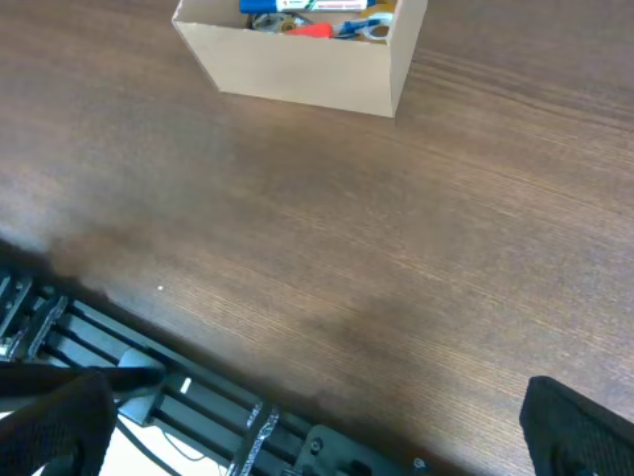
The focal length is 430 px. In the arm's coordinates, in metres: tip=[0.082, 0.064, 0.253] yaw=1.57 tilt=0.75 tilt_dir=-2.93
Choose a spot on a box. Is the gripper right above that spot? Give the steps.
Box: at (318, 72)
Spot straight below the gripper: (385, 375)
Error right in the image ~ -0.043 m
Error up in the image ~ 0.246 m
Image right, in the arm's axes = (cos(yaw), sin(yaw)) = (cos(1.57), sin(1.57)) = (0.001, 1.000)
Image up, in the arm's axes = (-sin(yaw), cos(yaw)) = (-1.000, 0.001)
Move = error right * image right + error up * image up = -0.043 * (0.001, 1.000) + 0.246 * (-1.000, 0.001) = (-0.246, -0.043) m
Goal = tip + move = (0.082, 0.064) + (-0.246, -0.043) = (-0.164, 0.021) m
Length of the move = sqrt((-0.246)**2 + (-0.043)**2) = 0.250 m
Lined up (within 0.02 m)? 0.250 >= 0.02, so no
